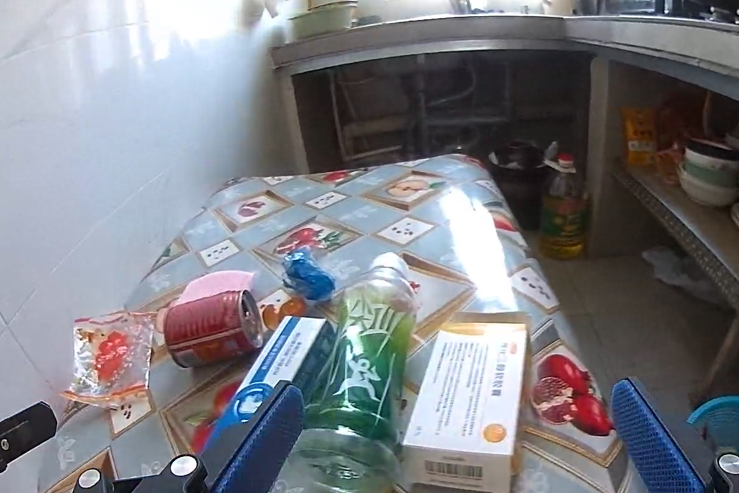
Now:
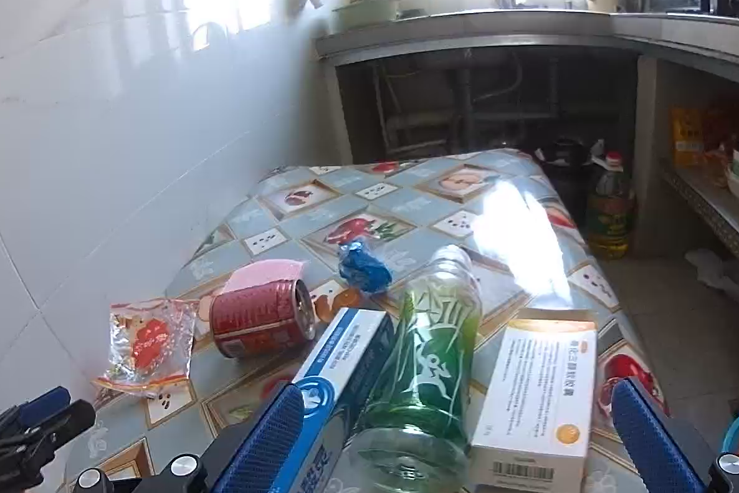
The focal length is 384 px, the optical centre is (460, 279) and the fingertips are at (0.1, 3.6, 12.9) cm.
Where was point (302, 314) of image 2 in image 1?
[249, 323]
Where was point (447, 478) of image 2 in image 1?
[379, 476]
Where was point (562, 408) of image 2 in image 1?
[489, 408]
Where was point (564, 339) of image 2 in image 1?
[493, 342]
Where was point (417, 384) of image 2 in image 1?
[347, 387]
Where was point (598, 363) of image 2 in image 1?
[530, 363]
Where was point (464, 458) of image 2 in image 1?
[393, 457]
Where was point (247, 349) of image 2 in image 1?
[200, 358]
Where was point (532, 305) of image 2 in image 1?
[467, 308]
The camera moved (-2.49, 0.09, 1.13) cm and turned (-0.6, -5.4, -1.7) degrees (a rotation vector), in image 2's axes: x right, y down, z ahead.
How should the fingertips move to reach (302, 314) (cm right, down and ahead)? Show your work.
Same point in image 1: (249, 323)
Lens distortion: too large to triangulate
Estimated depth: about 33.2 cm
Right of the camera: about -14.6 cm
Down from the camera: about 3.2 cm
From the fingertips = (right, down, depth) - fingertips = (-14.6, 3.2, 33.2) - (0.1, 3.6, 12.9) = (-14.7, -0.4, 20.3) cm
Between the fingers? no
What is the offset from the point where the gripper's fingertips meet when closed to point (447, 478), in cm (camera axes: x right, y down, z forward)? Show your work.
Same point in image 1: (379, 476)
Lens distortion: too large to triangulate
Estimated depth: about 20.0 cm
Right of the camera: about -0.7 cm
Down from the camera: about 11.4 cm
From the fingertips = (right, down, depth) - fingertips = (-0.7, 11.4, 20.0) - (0.1, 3.6, 12.9) = (-0.8, 7.8, 7.1) cm
Between the fingers? no
